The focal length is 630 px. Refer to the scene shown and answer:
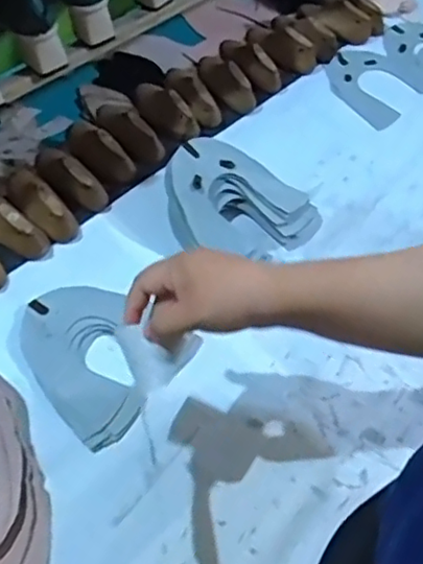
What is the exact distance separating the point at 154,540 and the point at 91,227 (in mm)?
394

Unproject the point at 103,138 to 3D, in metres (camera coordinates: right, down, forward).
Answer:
(-0.144, -0.195, 0.859)

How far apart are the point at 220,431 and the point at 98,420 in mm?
131

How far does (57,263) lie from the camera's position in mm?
826

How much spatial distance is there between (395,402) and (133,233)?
15.57 inches

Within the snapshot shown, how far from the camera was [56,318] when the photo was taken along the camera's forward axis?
774mm

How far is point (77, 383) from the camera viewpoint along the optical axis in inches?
28.71

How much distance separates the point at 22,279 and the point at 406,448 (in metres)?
0.495

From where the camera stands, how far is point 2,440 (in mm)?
680

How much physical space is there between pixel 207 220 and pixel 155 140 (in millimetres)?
164

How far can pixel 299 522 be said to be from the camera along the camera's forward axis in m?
0.646

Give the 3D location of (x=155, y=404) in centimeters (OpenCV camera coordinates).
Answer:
(-5.9, 13.1, 71.6)

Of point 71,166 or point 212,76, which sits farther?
point 212,76

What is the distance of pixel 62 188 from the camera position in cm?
85.5

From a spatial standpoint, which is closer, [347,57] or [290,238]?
[290,238]

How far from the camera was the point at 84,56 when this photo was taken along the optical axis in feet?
2.928

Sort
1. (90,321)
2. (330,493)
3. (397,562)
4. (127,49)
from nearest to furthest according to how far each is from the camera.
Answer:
(397,562) < (330,493) < (90,321) < (127,49)

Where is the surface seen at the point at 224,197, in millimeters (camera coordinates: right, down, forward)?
(17, -112, 833)

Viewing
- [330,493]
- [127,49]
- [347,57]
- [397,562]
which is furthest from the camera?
[127,49]

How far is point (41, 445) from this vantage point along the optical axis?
70.1 centimetres

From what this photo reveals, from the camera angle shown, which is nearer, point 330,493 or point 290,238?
point 330,493

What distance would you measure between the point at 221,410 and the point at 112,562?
0.175 meters

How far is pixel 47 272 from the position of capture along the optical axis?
2.679 feet
